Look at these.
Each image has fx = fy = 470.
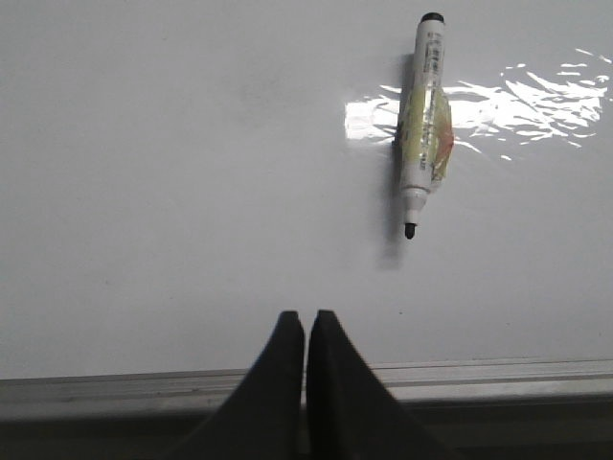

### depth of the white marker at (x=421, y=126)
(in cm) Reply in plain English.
The distance from the camera to the white marker at (x=421, y=126) is 24.3 cm.

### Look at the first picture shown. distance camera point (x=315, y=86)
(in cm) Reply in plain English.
The range from the camera to point (x=315, y=86) is 28.1 cm.

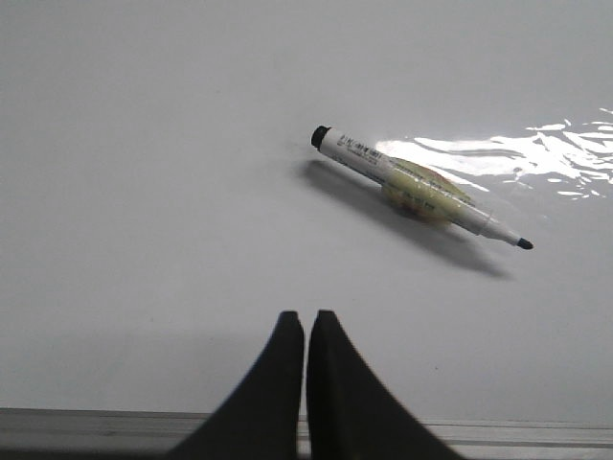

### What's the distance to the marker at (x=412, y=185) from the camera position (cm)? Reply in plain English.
The marker at (x=412, y=185) appears at a camera distance of 25.4 cm.

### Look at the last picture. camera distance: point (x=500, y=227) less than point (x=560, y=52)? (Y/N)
Y.

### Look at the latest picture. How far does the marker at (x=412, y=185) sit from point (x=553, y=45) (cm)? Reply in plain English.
The direct distance between point (x=553, y=45) and the marker at (x=412, y=185) works out to 15.8 cm.

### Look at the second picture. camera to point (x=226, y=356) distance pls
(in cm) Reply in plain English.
The range from the camera to point (x=226, y=356) is 24.6 cm.

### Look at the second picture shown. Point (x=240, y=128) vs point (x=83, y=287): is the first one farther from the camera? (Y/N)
Y.

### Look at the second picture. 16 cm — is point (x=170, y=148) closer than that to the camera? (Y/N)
N.

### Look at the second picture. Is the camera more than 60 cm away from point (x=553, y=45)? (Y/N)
N.

